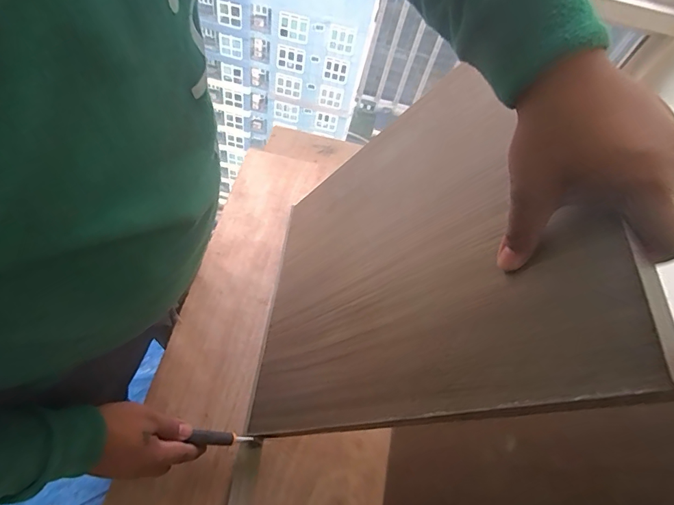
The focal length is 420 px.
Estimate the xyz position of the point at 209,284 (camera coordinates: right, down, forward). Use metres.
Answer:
(-0.200, 0.050, 0.641)

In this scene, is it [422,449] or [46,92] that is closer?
[46,92]

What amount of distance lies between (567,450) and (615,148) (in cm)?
23.8

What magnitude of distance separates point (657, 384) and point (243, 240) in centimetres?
57.6

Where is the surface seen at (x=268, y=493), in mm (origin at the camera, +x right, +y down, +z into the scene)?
(-86, 298, 513)

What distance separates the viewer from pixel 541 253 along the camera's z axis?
0.989 feet

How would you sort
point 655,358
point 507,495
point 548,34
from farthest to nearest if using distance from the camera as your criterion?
point 507,495, point 548,34, point 655,358

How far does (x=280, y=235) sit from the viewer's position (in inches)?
27.69

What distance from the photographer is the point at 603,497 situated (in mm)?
312

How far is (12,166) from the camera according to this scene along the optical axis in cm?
15.9

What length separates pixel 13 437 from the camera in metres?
0.320

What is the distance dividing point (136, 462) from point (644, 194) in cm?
48.0

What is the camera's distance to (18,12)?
5.58 inches

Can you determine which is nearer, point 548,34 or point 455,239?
point 548,34

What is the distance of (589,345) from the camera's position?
0.252 meters

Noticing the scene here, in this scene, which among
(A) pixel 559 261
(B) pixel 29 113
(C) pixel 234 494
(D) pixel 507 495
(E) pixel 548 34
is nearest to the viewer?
(B) pixel 29 113

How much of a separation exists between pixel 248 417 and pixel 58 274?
39.6cm

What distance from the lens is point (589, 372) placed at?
0.245m

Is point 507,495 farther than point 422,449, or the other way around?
point 422,449

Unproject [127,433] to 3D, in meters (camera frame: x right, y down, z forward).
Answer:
(-0.208, 0.179, 0.400)

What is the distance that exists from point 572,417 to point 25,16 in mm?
422

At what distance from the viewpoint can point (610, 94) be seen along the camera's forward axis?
24.7 centimetres

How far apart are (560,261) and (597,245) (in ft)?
0.081
